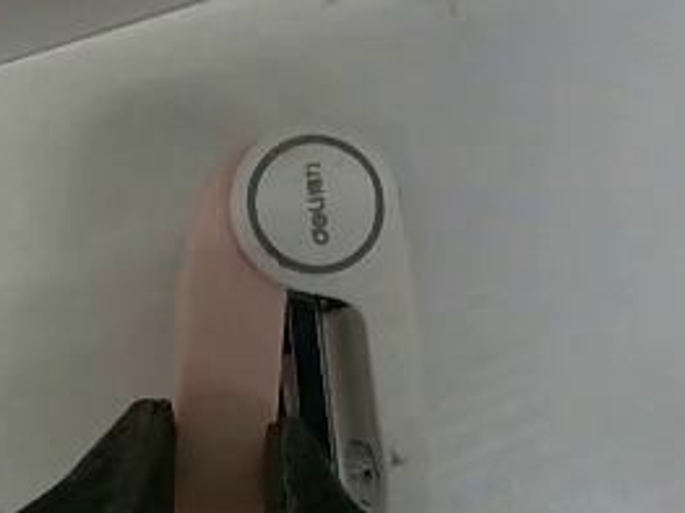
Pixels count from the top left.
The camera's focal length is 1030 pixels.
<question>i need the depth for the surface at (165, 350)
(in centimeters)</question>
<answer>17.9</answer>
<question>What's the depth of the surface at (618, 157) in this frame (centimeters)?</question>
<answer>20.6</answer>
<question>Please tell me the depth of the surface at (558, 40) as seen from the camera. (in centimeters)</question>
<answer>20.4</answer>
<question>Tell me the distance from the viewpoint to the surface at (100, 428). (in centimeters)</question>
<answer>17.5</answer>
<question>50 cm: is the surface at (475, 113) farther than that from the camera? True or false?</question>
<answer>false</answer>
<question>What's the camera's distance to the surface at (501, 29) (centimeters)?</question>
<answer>20.1</answer>
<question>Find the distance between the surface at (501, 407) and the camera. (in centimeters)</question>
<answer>19.7</answer>
